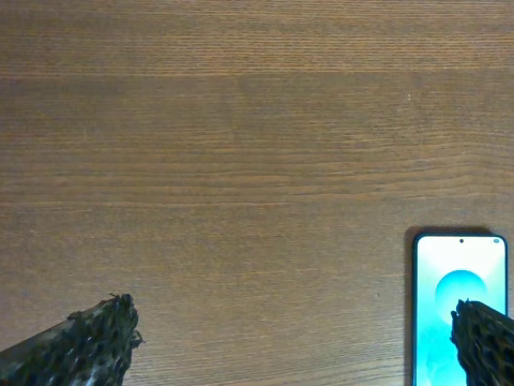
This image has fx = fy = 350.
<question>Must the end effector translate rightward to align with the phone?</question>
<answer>yep</answer>
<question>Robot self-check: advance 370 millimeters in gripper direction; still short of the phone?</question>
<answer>nope</answer>
